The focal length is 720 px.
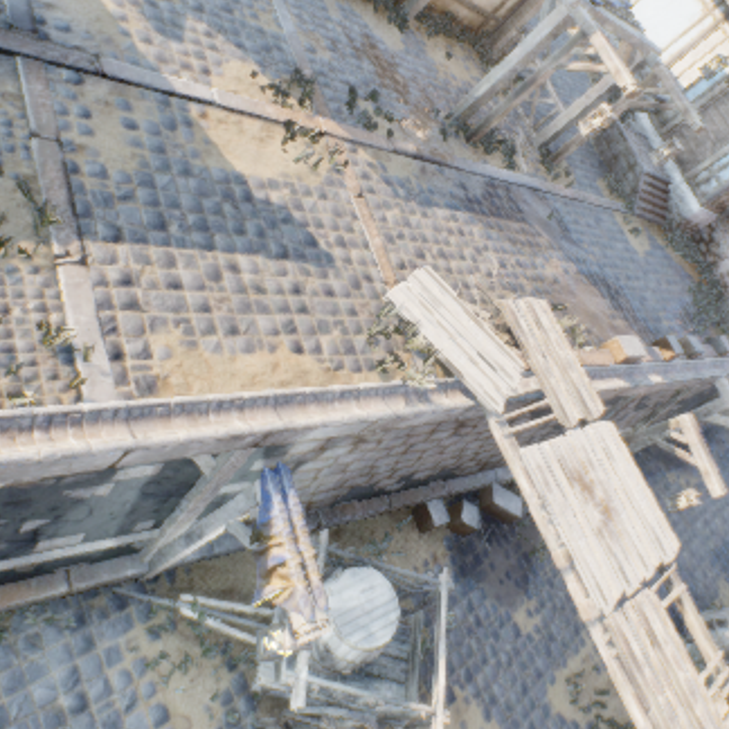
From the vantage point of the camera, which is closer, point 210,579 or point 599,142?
point 210,579

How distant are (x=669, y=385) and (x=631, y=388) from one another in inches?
73.8

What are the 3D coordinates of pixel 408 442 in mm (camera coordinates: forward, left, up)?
(10012, -626, -1010)

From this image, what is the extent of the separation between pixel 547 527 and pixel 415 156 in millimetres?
5968

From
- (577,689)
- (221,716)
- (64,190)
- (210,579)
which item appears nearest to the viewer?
(64,190)

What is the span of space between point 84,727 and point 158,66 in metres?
7.32

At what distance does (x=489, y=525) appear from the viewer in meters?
13.4

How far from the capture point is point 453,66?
46.4 feet

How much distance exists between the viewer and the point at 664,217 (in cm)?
1761

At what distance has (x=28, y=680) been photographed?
796 cm

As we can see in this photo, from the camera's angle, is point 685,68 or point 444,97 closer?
point 444,97

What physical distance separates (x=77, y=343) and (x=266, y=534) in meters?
2.47

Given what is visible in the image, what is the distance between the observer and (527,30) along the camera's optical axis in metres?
16.2

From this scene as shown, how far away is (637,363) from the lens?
12703 millimetres

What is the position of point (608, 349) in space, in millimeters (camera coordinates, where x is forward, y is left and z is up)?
(12048, -4161, 293)

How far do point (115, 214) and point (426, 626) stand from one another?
7794 mm

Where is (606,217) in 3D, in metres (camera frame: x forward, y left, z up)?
(15.49, -5.41, 3.32)

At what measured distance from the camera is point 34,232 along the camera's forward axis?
644cm

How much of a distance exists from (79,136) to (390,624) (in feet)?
20.8

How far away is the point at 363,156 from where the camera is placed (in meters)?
10.4

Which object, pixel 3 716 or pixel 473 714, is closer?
pixel 3 716

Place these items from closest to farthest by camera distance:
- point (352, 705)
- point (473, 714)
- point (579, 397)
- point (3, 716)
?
point (3, 716), point (352, 705), point (579, 397), point (473, 714)

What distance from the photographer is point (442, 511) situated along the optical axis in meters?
12.2
